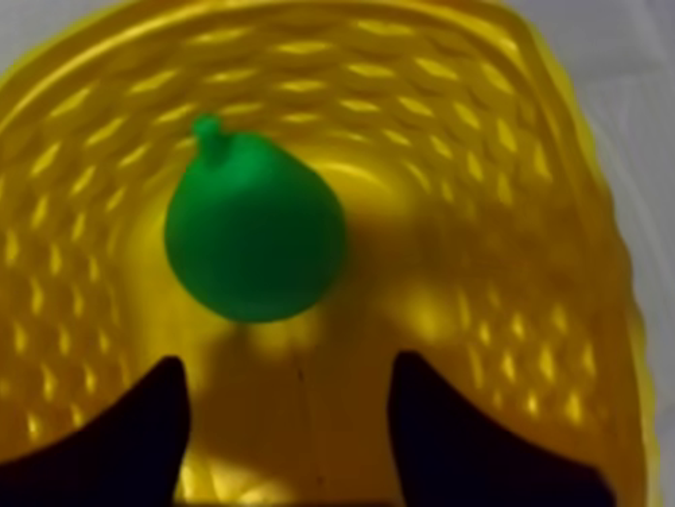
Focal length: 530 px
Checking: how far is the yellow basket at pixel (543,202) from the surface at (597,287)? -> about 3.2 centimetres
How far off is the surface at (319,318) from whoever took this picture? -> about 20.9 centimetres
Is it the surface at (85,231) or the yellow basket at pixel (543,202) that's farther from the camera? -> the surface at (85,231)
